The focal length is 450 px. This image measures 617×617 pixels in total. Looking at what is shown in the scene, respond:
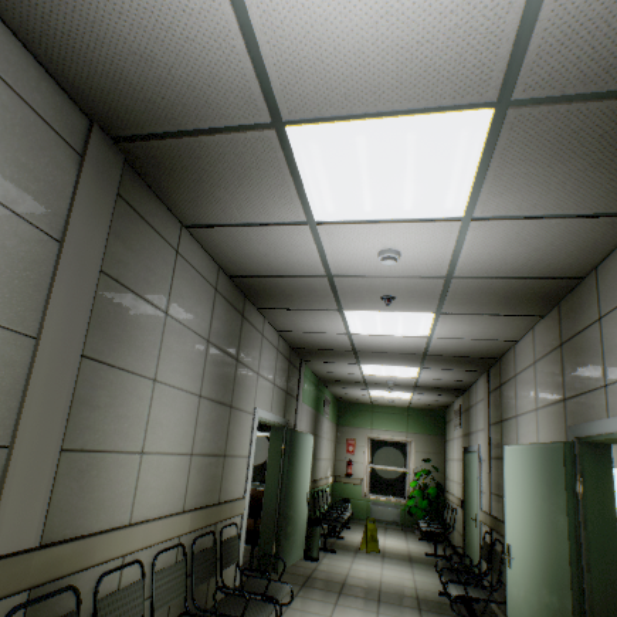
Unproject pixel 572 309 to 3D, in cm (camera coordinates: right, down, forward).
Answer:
(218, 2, 406)

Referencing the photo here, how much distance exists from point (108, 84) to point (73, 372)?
1.40m

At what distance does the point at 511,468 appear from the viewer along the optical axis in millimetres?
4871

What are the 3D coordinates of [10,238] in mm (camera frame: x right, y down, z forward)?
(-1280, -297, 1831)

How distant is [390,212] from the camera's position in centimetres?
302

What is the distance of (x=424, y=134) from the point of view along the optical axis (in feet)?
7.54

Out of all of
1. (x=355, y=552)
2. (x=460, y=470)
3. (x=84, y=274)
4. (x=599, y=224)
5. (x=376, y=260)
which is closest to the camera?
(x=84, y=274)

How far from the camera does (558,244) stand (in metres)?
3.29

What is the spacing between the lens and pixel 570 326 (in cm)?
407

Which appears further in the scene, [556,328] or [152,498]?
[556,328]

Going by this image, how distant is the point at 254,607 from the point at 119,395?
90.4 inches

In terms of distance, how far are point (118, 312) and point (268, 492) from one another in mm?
4857

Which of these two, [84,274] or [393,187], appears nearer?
[84,274]

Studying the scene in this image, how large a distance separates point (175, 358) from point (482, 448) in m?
6.01

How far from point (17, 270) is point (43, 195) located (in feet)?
1.28

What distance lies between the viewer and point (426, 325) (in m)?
5.37

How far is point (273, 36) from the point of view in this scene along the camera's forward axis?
180cm

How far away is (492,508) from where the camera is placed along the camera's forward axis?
21.9 feet

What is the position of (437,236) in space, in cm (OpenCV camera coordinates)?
(88, -50, 329)

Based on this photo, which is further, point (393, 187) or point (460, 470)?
point (460, 470)

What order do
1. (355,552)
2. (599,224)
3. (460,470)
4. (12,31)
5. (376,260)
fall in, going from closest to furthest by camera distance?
(12,31) → (599,224) → (376,260) → (355,552) → (460,470)

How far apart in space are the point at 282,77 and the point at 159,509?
9.45ft

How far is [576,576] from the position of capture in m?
3.52
